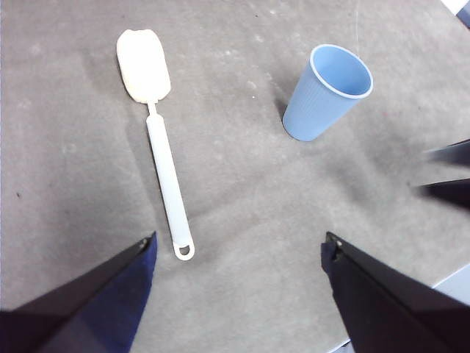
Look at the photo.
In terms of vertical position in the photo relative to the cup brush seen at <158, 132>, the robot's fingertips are further down.
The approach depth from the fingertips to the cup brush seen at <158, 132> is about 0.249 metres.
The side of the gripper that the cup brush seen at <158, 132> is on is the left.
